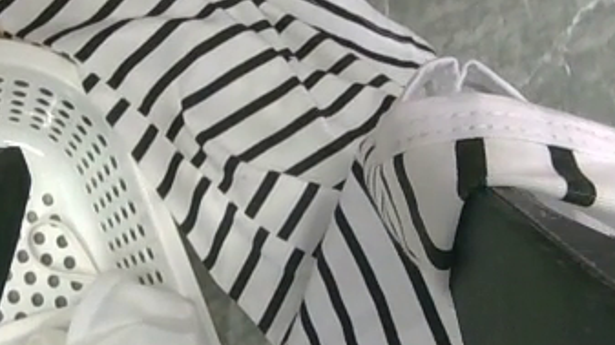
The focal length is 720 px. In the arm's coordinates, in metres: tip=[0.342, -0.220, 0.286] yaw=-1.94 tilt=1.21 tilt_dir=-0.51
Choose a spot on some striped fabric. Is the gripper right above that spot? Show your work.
Striped fabric: pixel (223, 81)
Spot straight below the gripper: (73, 253)
Error right in the picture ≈ 0.057 m
Error up in the picture ≈ 0.082 m
Picture right, in the arm's axes = (cos(yaw), sin(yaw)) = (cos(-1.94), sin(-1.94)) = (-0.361, -0.933)
Picture up, in the arm's axes = (-sin(yaw), cos(yaw)) = (0.933, -0.361)
Move = error right × picture right + error up × picture up = 0.057 × (-0.361, -0.933) + 0.082 × (0.933, -0.361) = (0.056, -0.083) m
New position = tip + move = (0.342, -0.220) + (0.056, -0.083) = (0.398, -0.303) m
Distance to move = √(0.056² + (-0.083)²) = 0.100 m
Lined up (within 0.02 m)? 0.100 ≥ 0.02, so no
